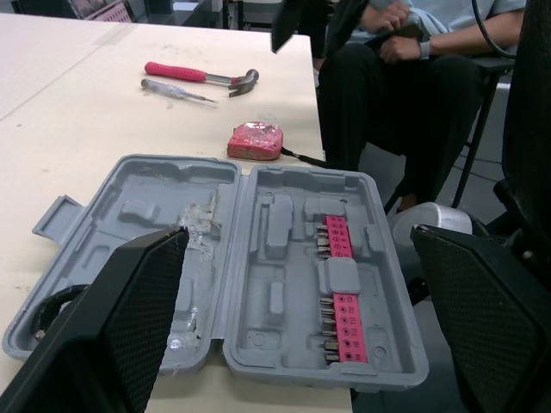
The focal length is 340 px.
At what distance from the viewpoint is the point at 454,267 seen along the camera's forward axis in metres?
0.081

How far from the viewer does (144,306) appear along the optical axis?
7.0 cm

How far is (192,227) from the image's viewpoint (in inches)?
11.20

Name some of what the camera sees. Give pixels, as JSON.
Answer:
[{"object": "seated person", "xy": [405, 95]}]

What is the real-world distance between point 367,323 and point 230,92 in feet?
1.270

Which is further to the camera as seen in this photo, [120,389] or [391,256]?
[391,256]

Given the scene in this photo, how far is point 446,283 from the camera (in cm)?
8.5

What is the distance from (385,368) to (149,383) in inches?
7.06

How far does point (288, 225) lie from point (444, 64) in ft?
2.731

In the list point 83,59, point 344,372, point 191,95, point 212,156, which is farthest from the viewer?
point 83,59

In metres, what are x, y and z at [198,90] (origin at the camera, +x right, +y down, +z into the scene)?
(-0.107, -0.174, 0.494)

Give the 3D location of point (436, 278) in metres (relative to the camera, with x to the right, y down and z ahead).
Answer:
(0.044, 0.018, 0.090)

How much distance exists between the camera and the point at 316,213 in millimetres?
292

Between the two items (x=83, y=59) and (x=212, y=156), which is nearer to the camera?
(x=212, y=156)

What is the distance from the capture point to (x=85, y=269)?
0.243 meters

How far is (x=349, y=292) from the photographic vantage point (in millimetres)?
232

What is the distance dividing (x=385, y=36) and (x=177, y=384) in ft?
3.358

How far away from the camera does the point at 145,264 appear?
72 millimetres
